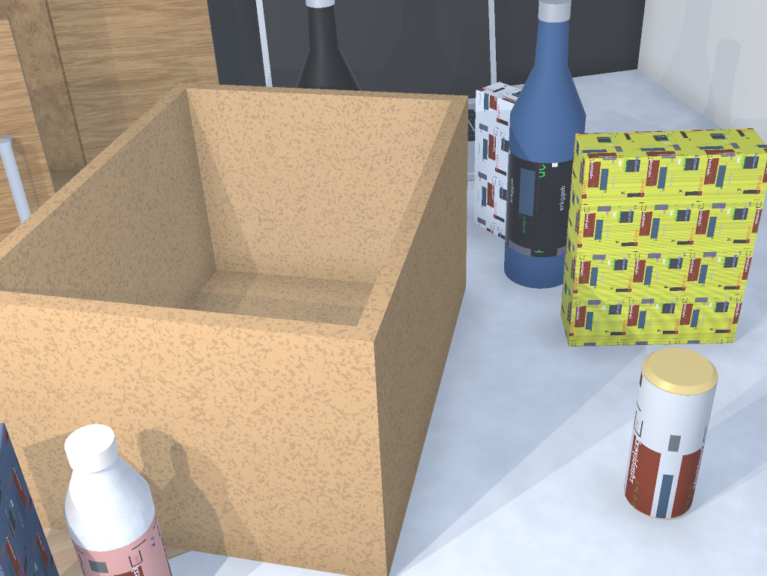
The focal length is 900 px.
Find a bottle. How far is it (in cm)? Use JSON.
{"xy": [110, 510], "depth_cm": 56.2}
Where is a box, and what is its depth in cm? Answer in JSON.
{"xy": [661, 235], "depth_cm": 82.5}
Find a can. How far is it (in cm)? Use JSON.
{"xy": [669, 431], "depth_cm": 65.4}
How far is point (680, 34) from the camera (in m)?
1.382
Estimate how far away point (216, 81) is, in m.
1.221
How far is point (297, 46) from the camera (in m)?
1.330
